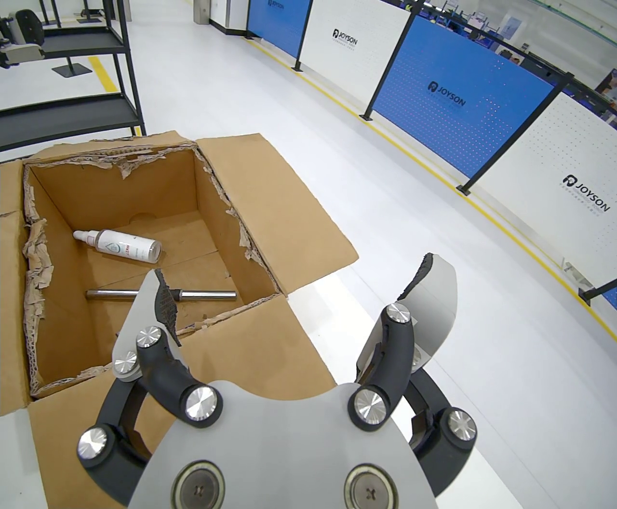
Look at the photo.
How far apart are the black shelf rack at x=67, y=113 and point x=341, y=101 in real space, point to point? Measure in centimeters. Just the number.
262
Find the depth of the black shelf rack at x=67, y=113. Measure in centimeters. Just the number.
112
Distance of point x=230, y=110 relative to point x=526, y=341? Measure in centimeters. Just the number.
280
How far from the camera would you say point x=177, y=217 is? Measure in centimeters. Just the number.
49
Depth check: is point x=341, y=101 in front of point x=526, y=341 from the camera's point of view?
No.
